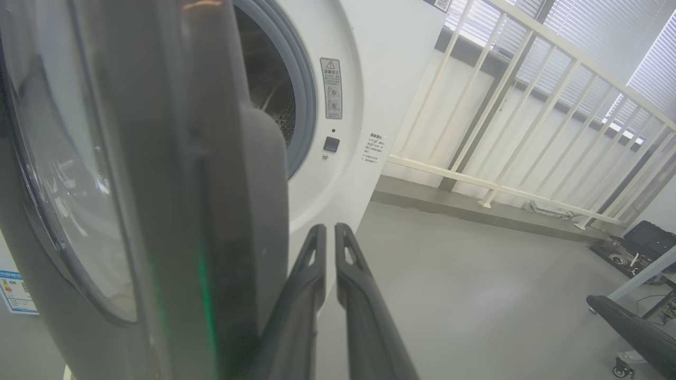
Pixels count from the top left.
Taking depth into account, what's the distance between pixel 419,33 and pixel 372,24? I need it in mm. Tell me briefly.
As the crow flies, pixel 419,33 to pixel 372,24 is 68 mm.
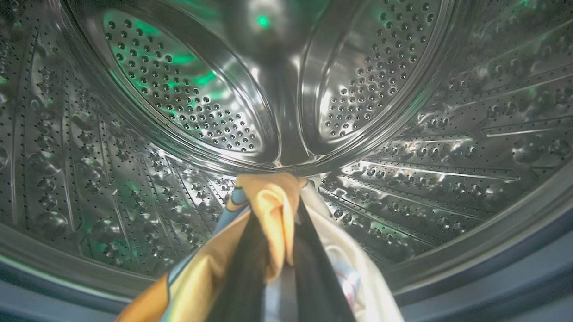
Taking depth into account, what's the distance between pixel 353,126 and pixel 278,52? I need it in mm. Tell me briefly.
As the crow flies, pixel 353,126 to pixel 278,52 is 172 mm.
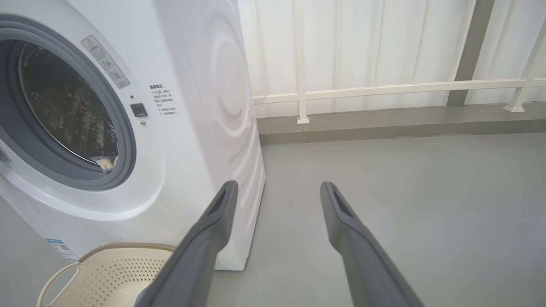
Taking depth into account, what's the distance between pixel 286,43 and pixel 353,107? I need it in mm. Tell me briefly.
As the crow flies, pixel 286,43 to pixel 353,107 is 559 mm.
